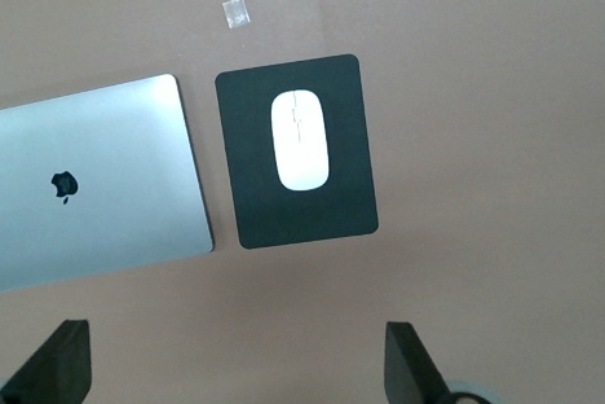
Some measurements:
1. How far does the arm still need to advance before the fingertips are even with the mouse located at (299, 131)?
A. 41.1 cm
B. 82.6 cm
A.
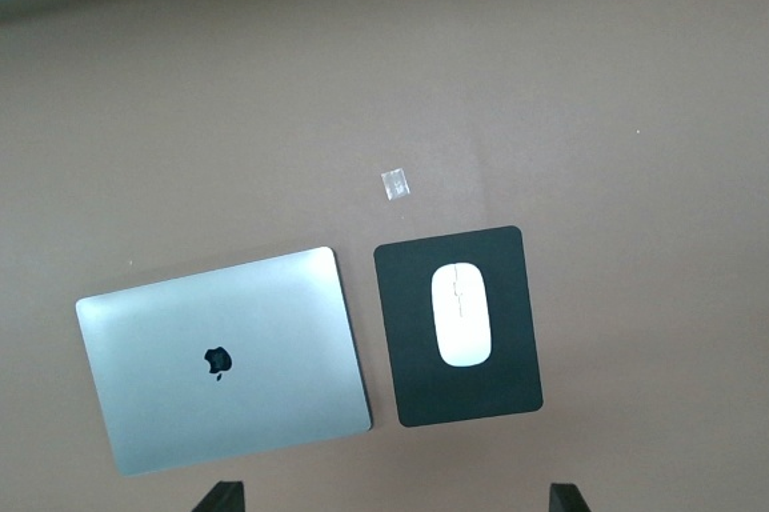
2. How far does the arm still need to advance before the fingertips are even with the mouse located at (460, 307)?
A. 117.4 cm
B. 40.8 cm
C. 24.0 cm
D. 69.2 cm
B.
